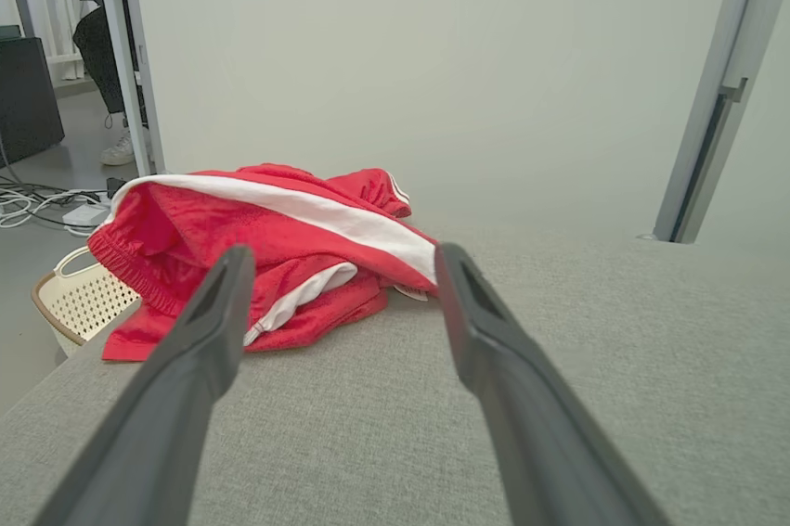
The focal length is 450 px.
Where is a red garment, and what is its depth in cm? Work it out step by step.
Position in the image: (323, 234)
Edges: (112, 272), (431, 240)
Size in pixels = sqrt((431 - 112)^2 + (272 - 240)^2) = 321 px
Real size ≈ 22.2 cm
Distance from the camera = focal length * real size / size in pixels = 450 * 22.2 / 321 = 31.1 cm
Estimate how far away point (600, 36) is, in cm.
67.7
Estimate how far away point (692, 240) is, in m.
0.746
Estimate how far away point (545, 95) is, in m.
0.732
